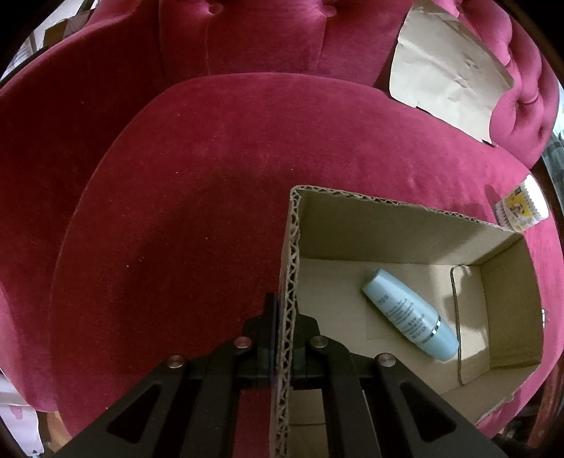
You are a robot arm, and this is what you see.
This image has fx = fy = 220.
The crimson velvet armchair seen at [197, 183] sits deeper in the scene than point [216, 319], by 42 mm.
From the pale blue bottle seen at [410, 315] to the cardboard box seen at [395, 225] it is 57 mm.
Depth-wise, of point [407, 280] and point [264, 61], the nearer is point [407, 280].
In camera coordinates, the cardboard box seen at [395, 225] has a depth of 103 mm.
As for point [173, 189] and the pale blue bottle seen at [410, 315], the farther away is point [173, 189].
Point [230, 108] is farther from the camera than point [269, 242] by 69 mm.
